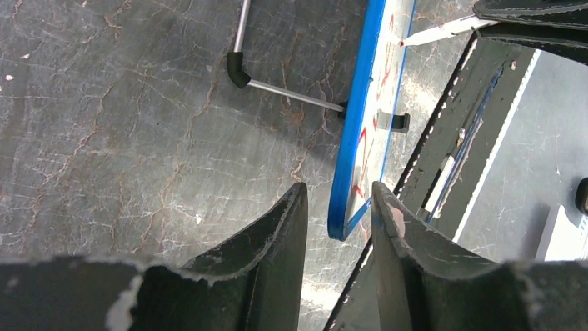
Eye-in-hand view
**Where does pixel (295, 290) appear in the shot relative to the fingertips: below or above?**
below

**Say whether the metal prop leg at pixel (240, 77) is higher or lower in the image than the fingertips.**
higher

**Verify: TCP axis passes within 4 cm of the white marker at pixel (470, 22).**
no

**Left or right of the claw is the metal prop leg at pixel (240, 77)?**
left

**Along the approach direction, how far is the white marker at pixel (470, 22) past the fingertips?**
roughly 12.3 cm

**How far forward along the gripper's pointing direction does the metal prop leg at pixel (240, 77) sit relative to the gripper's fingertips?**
roughly 12.1 cm

